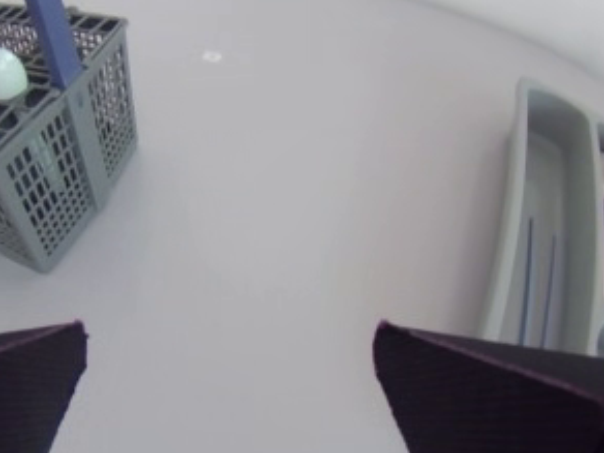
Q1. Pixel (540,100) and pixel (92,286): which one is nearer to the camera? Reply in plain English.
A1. Pixel (92,286), it seems.

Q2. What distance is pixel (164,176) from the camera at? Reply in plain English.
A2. Depth: 35.6 centimetres.

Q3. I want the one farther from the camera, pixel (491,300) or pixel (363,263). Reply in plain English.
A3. That's pixel (363,263).

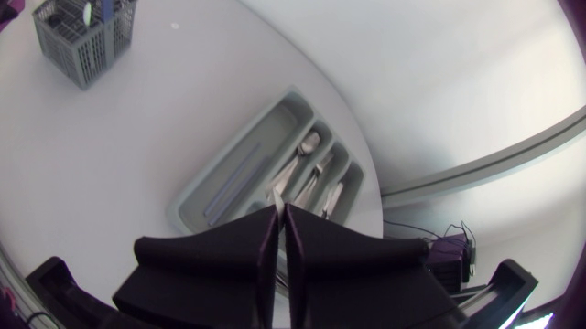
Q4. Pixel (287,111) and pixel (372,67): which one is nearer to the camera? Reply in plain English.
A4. Pixel (287,111), it seems.

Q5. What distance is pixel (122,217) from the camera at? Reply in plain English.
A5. Depth: 22.8 centimetres.

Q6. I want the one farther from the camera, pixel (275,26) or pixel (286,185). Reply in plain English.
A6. That's pixel (275,26).

